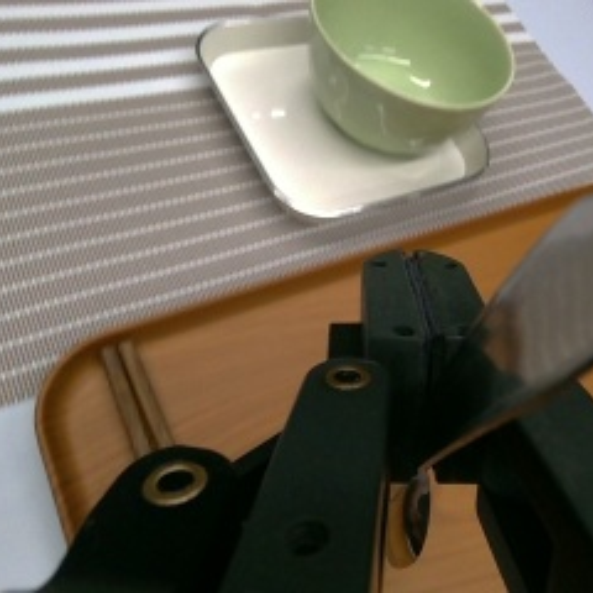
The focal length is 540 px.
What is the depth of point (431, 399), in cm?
8.2
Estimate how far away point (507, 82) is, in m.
0.290
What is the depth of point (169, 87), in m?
0.309
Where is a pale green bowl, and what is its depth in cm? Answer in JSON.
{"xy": [411, 55], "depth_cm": 35.2}
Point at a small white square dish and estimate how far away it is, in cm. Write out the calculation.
Position in the image: (332, 179)
Opposite edges: (195, 47), (421, 194)
Apparent size = √((421 - 195)² + (194 - 47)²) = 270 px
Real size ≈ 15.7 cm
Distance from the camera = focal length × real size / apparent size = 540 × 15.7 / 270 = 31.4 cm
